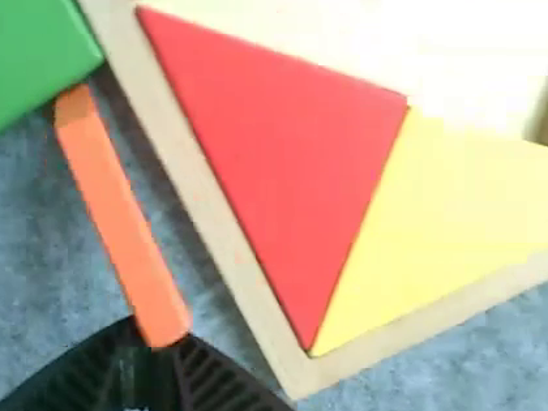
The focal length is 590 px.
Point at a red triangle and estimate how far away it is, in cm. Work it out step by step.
Position in the image: (295, 136)
Edges: (219, 180), (393, 92)
Size in pixels = √((393 - 219)² + (180 - 92)²) = 195 px
Actual size ≈ 4.6 cm
Depth = focal length · actual size / size in pixels = 590 · 4.6 / 195 = 13.9 cm
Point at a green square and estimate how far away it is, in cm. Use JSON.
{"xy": [3, 31], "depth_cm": 13.4}
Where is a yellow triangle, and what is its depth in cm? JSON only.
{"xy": [469, 201], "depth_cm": 14.4}
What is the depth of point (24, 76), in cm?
13.6
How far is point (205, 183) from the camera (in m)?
0.145
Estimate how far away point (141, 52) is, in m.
0.138
